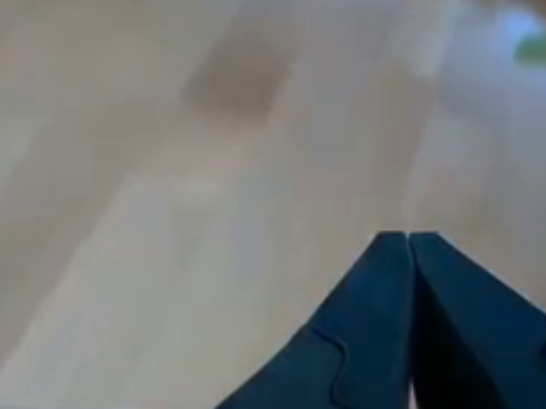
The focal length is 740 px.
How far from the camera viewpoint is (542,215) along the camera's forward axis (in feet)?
1.49

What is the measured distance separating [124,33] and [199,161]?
0.321ft

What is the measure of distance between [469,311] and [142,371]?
0.26 m

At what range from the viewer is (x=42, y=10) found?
422 millimetres

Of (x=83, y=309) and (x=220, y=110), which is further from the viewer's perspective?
(x=220, y=110)

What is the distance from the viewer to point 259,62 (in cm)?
45.3

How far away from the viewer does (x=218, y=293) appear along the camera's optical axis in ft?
1.16

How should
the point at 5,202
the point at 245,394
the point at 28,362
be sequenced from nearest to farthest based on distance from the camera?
the point at 245,394 → the point at 28,362 → the point at 5,202

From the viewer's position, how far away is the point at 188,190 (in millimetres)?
382

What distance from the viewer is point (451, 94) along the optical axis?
1.620ft

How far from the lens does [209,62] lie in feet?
1.44

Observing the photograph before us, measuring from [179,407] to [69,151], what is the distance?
0.14m

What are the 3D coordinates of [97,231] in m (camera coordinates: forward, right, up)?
(0.354, -0.082, -0.012)

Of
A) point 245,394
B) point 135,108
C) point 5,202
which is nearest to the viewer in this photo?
point 245,394

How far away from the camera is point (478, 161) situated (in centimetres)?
46.3

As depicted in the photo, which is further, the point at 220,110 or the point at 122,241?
the point at 220,110

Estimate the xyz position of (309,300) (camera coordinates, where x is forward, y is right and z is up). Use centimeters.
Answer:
(36.7, 1.9, -4.6)

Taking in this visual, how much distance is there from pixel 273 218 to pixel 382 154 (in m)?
0.09

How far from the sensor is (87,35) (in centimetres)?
42.2

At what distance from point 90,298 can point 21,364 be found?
40mm

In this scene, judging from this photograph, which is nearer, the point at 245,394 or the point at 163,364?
the point at 245,394

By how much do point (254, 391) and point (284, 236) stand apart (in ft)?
1.05

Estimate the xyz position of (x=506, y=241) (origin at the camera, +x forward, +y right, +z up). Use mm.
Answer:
(431, 138, -21)
